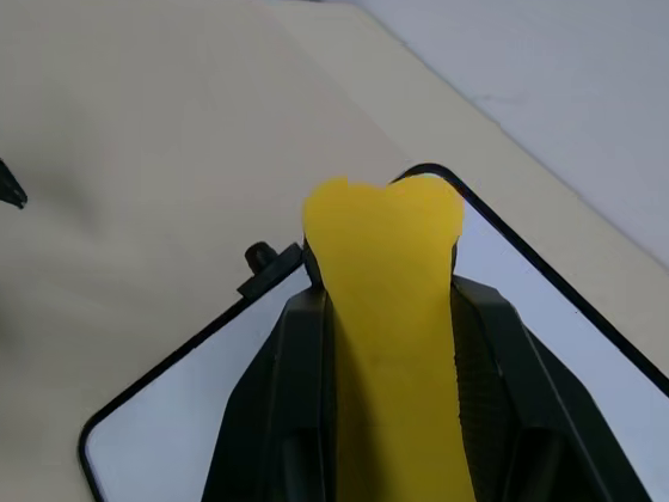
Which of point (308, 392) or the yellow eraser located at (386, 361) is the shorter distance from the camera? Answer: point (308, 392)
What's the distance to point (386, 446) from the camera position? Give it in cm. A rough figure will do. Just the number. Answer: 9
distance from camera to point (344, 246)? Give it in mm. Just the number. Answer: 94
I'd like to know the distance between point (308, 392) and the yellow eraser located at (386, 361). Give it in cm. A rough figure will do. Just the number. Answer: 3
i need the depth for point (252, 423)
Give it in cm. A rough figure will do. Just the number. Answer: 6
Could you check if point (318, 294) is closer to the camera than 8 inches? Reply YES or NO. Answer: YES
